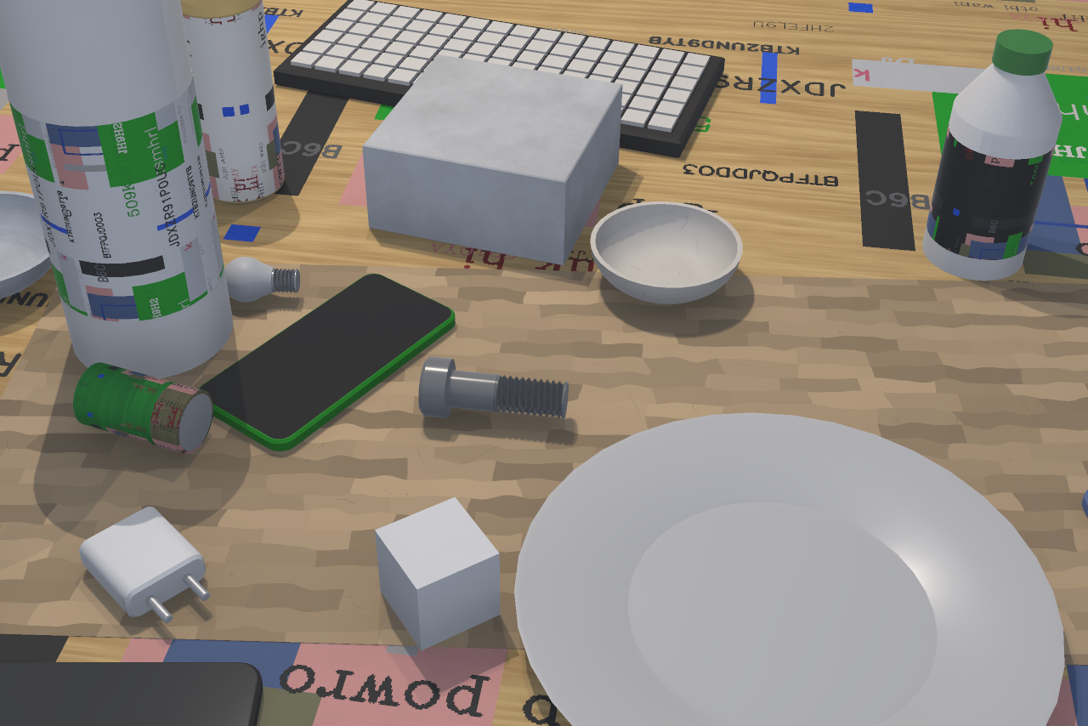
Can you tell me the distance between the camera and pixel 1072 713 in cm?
58.7

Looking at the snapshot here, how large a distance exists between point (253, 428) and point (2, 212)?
10.06 inches

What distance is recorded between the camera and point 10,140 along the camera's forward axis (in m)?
0.94

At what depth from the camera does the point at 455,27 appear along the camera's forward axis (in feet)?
3.42

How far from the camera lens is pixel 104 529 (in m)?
0.66

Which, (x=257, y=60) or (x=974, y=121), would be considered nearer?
(x=974, y=121)

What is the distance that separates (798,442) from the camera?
0.69 m

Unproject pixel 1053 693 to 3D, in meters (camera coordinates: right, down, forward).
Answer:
(0.210, 0.136, 0.574)

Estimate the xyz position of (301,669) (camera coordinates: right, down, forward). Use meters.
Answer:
(-0.105, 0.132, 0.601)

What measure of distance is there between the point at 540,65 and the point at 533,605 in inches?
20.03

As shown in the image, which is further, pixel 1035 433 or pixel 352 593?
pixel 1035 433

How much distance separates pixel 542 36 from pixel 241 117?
11.06 inches

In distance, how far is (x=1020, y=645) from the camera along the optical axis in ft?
1.96

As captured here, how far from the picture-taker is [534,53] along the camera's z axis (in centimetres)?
101.1

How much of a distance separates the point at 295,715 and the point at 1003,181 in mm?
485

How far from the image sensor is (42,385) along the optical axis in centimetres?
74.4
